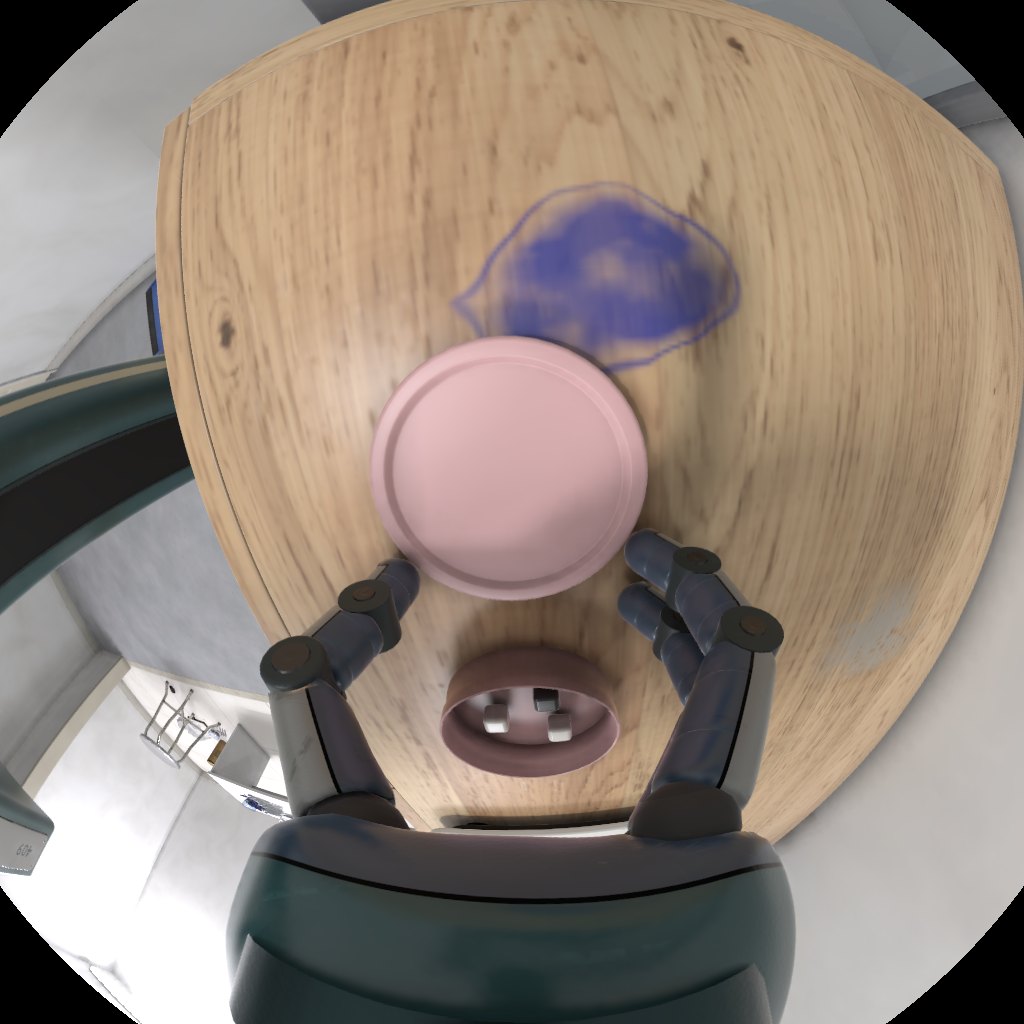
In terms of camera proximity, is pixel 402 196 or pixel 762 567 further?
pixel 762 567

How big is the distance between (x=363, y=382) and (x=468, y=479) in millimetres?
42

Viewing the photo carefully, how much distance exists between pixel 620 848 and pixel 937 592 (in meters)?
0.270

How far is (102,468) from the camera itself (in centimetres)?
25.8

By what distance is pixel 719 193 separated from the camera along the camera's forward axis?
7.1cm

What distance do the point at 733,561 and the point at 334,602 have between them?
149 millimetres

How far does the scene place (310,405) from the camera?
10.3 centimetres

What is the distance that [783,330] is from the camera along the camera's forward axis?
8.7cm

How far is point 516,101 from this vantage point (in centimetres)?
6.3

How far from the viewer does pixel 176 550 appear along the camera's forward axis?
109.8 centimetres

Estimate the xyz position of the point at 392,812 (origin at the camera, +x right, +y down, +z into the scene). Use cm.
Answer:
(-1.9, 4.8, 4.6)

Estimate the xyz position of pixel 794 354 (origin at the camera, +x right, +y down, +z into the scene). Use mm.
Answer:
(88, -49, 89)

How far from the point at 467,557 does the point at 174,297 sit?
149 millimetres

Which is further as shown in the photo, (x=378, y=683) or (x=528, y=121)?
(x=378, y=683)

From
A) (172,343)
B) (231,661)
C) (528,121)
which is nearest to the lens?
(528,121)

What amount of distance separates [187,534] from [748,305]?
161.4cm

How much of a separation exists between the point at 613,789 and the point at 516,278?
26.7 cm

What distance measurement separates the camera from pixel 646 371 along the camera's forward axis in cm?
9.6

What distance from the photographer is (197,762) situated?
216.7 centimetres

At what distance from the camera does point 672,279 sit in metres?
0.084

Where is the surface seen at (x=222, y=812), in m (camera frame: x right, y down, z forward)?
(-2.520, 2.616, 1.889)

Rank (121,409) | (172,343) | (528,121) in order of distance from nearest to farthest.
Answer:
1. (528,121)
2. (172,343)
3. (121,409)

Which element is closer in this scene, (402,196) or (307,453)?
(402,196)
